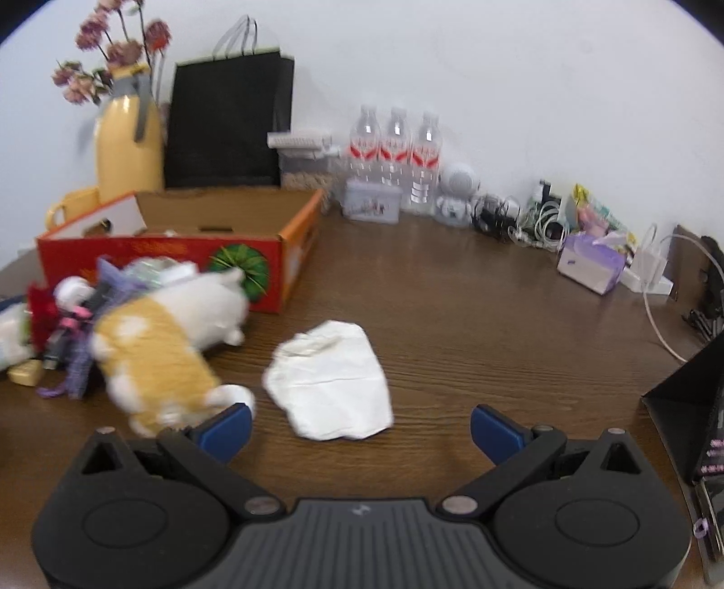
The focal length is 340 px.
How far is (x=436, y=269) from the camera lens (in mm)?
431

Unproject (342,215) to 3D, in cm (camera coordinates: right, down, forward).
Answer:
(-3.6, -20.4, 59.8)

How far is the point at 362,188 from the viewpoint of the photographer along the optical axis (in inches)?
22.52

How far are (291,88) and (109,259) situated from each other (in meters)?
0.535

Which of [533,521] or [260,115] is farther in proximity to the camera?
[260,115]

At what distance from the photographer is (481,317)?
335 millimetres

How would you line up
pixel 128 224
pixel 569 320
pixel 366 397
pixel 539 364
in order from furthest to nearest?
pixel 128 224 > pixel 569 320 > pixel 539 364 > pixel 366 397

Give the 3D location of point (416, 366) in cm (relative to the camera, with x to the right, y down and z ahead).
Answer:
(4.2, 3.1, 25.6)

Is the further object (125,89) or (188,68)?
(188,68)

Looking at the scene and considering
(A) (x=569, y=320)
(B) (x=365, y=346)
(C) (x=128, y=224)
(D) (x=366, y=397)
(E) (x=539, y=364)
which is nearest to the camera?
(D) (x=366, y=397)

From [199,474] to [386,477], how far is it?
0.128 metres

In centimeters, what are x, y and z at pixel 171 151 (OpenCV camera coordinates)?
(-40.2, -36.8, 55.7)

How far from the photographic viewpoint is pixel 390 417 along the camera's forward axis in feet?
0.642

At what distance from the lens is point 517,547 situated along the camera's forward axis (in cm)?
4.2

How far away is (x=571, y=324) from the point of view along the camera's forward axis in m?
0.348

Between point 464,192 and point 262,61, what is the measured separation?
47.9 cm

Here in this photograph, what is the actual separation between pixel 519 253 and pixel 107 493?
63.5 centimetres

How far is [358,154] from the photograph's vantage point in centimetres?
61.2

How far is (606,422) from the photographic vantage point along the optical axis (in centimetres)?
21.4

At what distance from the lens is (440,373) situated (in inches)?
9.94

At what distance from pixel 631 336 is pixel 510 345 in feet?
0.742

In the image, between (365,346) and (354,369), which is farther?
(365,346)

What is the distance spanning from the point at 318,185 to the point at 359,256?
0.228 m
